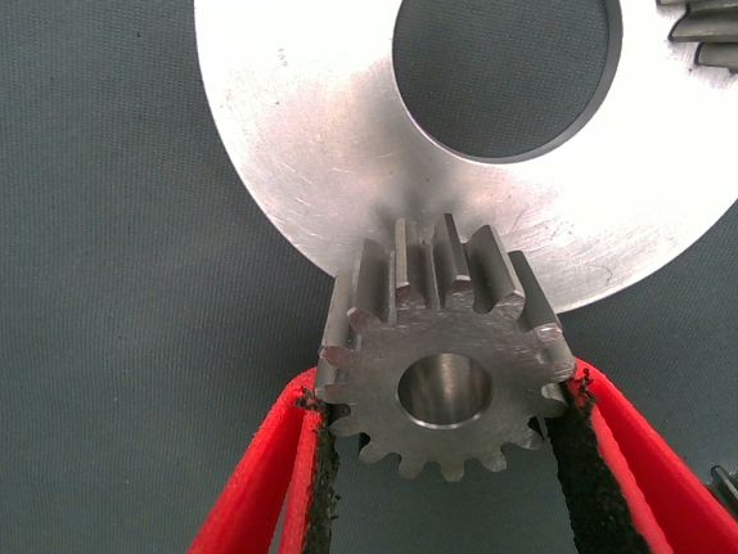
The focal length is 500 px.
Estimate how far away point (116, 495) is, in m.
0.165
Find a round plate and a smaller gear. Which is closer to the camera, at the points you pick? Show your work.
Round plate: pixel (313, 130), depth ≈ 11.3 cm
Smaller gear: pixel (442, 368), depth ≈ 8.8 cm
Depths: 8.8 < 11.3
Answer: smaller gear
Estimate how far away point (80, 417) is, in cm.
15.3
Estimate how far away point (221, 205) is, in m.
0.128
